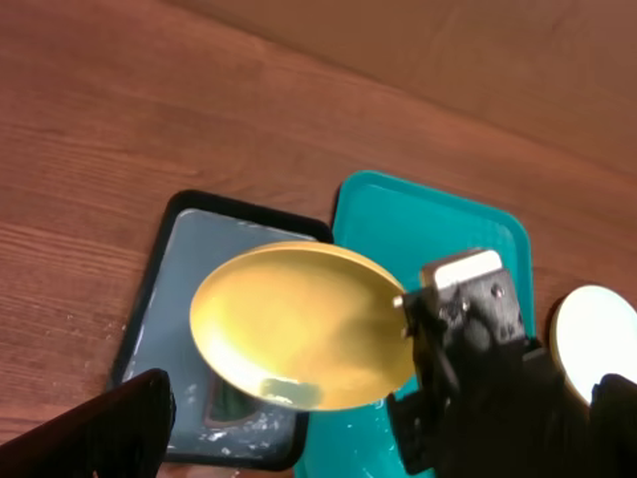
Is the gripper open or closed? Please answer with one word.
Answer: Closed
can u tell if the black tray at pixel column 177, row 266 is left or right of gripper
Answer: Left.
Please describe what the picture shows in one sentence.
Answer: The picture shows a dark gripper holding a yellow plate above a black-rimmed tray and a teal tray on a brown wooden surface, with a round white object partly visible at the right.
